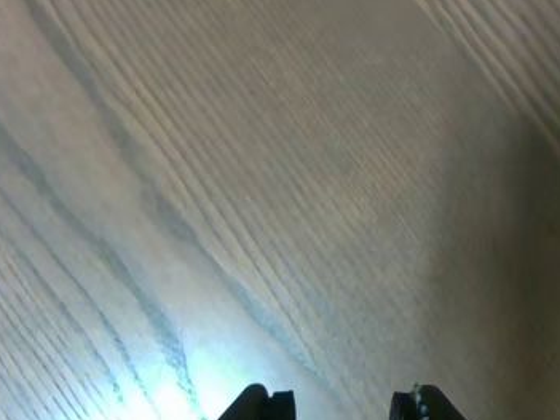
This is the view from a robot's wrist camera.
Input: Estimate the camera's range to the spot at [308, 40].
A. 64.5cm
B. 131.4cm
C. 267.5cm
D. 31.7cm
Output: D
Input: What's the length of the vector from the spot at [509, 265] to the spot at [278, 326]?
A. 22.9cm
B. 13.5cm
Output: B
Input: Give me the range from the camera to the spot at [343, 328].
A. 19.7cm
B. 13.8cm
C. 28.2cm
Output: C
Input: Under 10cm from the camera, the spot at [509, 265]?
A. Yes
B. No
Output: B
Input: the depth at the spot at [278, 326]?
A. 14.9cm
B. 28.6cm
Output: B
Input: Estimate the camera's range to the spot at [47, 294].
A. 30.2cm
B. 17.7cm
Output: A
